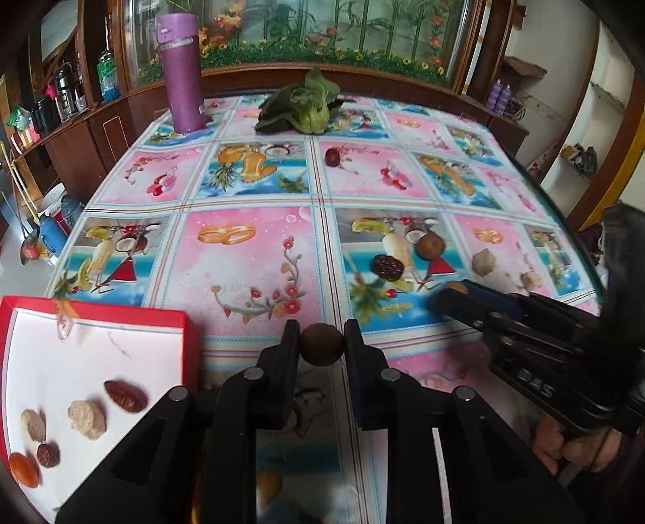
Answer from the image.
In camera coordinates, the tablecloth at (250, 258) has a depth of 0.196 m.
Point (166, 184) is at a depth of 0.245 m.
Point (224, 196) and the dark brown ball at (321, 344) differ in depth, and the closer of them is the dark brown ball at (321, 344).
Seen from the camera, of point (141, 177) and point (333, 471) the further one is point (141, 177).
The estimated depth of the long red date at (126, 396) from the camera is 0.099 m.
From the look of it, point (148, 129) is 0.313 m from the camera.
The distance between the camera and point (223, 334) comes out to 0.156 m.
